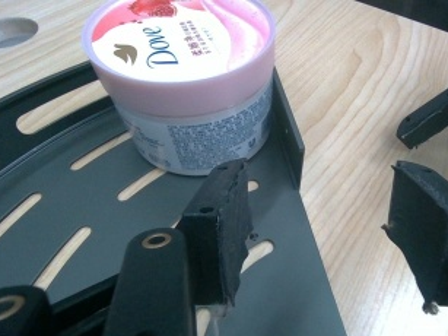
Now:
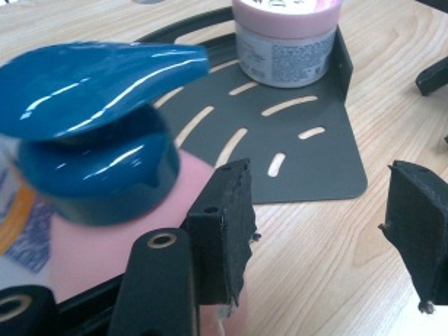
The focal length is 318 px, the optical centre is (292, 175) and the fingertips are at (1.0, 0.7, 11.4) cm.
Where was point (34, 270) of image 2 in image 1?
out of view
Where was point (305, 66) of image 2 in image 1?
[231, 144]
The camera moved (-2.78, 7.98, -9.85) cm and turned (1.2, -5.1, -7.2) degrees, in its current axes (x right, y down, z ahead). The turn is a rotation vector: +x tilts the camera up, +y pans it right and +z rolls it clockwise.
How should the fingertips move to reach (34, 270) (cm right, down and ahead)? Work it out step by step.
In image 1: out of view, so can't triangulate
Depth ≈ 10.1 cm
Right of the camera = (x − centre x) × depth ÷ focal length = (34 − 292) × 10.1 ÷ 318 = -8.2 cm
Down from the camera = (y − centre y) × depth ÷ focal length = (270 − 175) × 10.1 ÷ 318 = 3.0 cm
Offset = (right, down, depth) − fingertips = (-8.2, 3.0, 10.1) − (1.0, 0.7, 11.4) = (-9.2, 2.3, -1.3) cm
Would the fingertips close on that exact spot? no
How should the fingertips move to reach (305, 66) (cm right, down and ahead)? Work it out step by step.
In image 1: (231, 144)
Lens distortion: small
Corrected for the turn = (231, 144) rotated by (-1.2, 5.1, 7.2) degrees = (264, 146)
Parallax in y = 146 − 66 = 80 px
Pixels from centre = 146 − 175 = -29 px
Depth = (focal length × move down − pixels from centre × move ahead) ÷ parallax = (318 × 7.98 − (-29) × (-9.85)) ÷ 80 = (2537.64 − 285.65) ÷ 80 = 2251.99 ÷ 80 = 28.1 cm
Right of the camera = (x − centre x) × depth ÷ focal length = (305 − 292) × 28.1 ÷ 318 = 1.1 cm
Down from the camera = (y − centre y) × depth ÷ focal length = (66 − 175) × 28.1 ÷ 318 = -9.6 cm
Offset = (right, down, depth) − fingertips = (1.1, -9.6, 28.1) − (1.0, 0.7, 11.4) = (0.1, -10.3, 16.7) cm
Would the fingertips close on that exact spot? no
